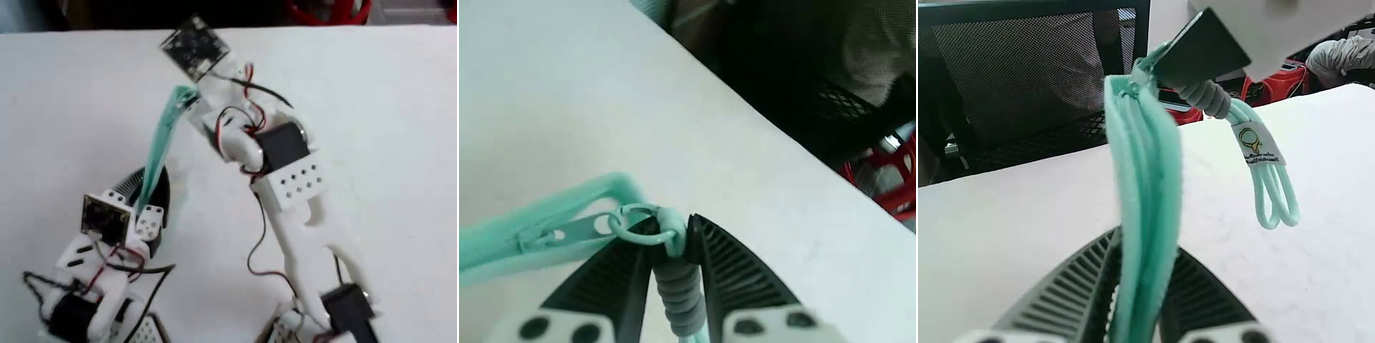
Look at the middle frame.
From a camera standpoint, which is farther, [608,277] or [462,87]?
[462,87]

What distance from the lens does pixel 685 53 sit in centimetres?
41.4

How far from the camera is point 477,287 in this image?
0.260 metres

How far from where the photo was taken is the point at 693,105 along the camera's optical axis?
0.386 m

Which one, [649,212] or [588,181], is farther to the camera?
[588,181]

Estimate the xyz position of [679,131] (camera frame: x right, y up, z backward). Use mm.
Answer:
(-18, 47, -368)

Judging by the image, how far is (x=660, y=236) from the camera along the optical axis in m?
0.119

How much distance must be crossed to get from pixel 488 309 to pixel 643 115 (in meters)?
0.230

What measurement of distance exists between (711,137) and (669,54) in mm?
124

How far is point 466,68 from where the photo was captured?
0.333 metres

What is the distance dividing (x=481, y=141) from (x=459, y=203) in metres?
0.063

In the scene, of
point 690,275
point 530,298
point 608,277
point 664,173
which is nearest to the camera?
point 608,277

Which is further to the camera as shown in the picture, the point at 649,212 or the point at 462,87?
the point at 462,87

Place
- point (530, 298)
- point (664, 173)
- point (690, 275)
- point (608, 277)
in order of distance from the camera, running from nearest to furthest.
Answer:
point (608, 277) < point (690, 275) < point (530, 298) < point (664, 173)

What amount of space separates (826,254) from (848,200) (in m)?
0.079

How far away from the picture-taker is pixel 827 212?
1.232 feet

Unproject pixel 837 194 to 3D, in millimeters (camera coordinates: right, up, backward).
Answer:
(171, -28, -388)

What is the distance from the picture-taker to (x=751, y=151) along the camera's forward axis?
0.381 meters

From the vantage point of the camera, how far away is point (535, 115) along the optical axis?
333 millimetres

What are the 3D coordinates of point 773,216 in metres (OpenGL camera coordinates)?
(0.087, -0.050, -0.356)

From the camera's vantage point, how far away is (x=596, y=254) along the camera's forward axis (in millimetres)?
106

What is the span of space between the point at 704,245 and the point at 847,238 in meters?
0.312

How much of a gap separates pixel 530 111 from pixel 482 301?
182 mm
